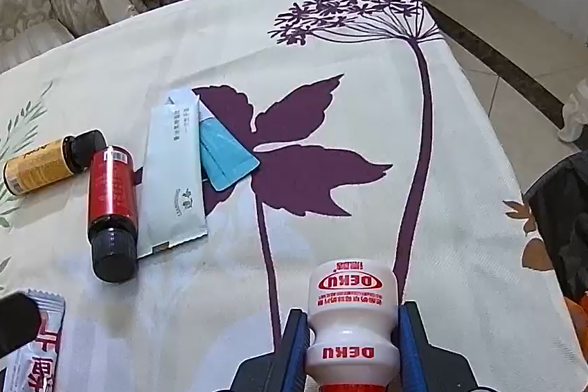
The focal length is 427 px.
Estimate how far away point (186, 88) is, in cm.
24.7
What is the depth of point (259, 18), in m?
0.30
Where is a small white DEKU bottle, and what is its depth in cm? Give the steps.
Pixel: (352, 334)
Endpoints: (312, 333), (390, 335)
Size in pixels = sqrt((390 - 312)^2 + (335 - 333)^2) = 78 px
True size ≈ 2.0 cm
Depth = focal length * true size / size in pixels = 427 * 2.0 / 78 = 10.9 cm
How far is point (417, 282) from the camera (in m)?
0.14
